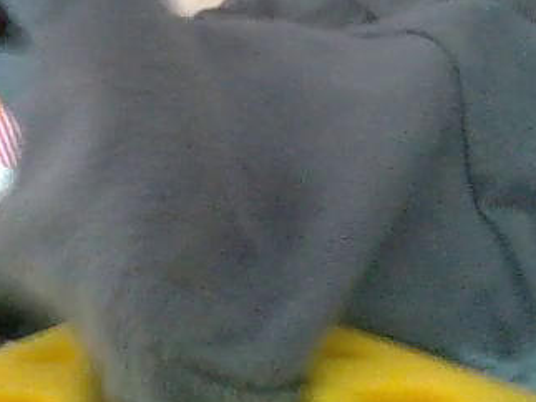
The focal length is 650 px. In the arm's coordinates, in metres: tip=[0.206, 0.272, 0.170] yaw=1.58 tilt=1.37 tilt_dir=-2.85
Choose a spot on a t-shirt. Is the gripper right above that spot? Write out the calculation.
T-shirt: pixel (211, 203)
Spot straight below the gripper: below the picture
Offset right in the picture: about 0.020 m
Offset up in the picture: about 0.010 m
Picture right, in the arm's axes = (cos(yaw), sin(yaw)) = (cos(1.58), sin(1.58)) = (-0.009, 1.000)
Picture up, in the arm's axes = (-sin(yaw), cos(yaw)) = (-1.000, -0.009)
Move = offset right * picture right + offset up * picture up = 0.020 * (-0.009, 1.000) + 0.010 * (-1.000, -0.009) = (-0.010, 0.020) m
Goal = tip + move = (0.206, 0.272) + (-0.010, 0.020) = (0.196, 0.292) m
Distance to move = sqrt((-0.010)^2 + 0.020^2) = 0.022 m
Lined up (within 0.02 m)? 0.022 >= 0.02, so no
